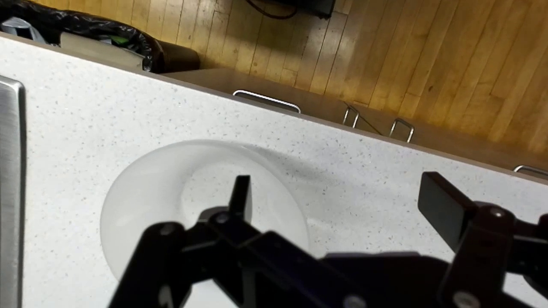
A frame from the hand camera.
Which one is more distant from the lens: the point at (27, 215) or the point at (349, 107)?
The point at (349, 107)

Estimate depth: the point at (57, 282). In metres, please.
About 0.429 m

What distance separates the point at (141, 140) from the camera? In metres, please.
About 0.364 m

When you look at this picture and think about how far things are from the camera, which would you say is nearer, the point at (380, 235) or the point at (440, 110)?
The point at (380, 235)

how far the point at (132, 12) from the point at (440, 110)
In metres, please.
About 1.210 m

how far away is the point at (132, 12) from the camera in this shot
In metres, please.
About 1.150 m

